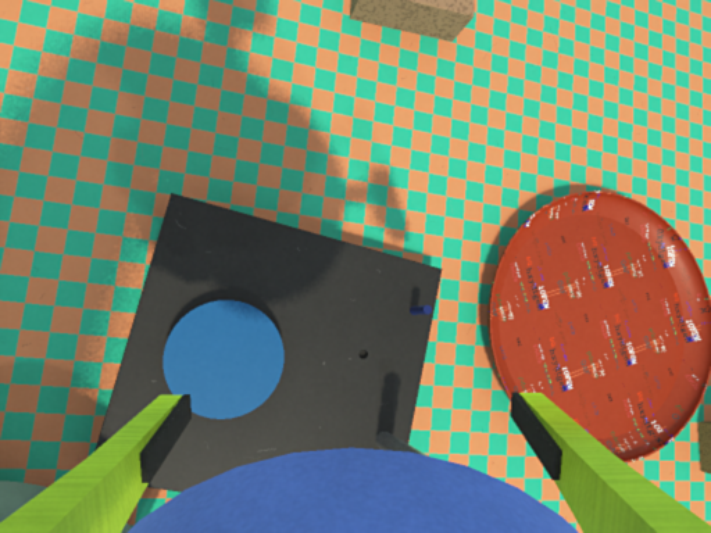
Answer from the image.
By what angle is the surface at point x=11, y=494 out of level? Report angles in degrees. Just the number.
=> 90
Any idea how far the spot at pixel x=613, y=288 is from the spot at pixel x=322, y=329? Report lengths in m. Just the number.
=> 0.195
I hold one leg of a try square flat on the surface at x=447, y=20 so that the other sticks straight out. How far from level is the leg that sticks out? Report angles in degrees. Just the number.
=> 0
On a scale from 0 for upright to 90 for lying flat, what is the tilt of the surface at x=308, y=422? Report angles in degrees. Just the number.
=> 90
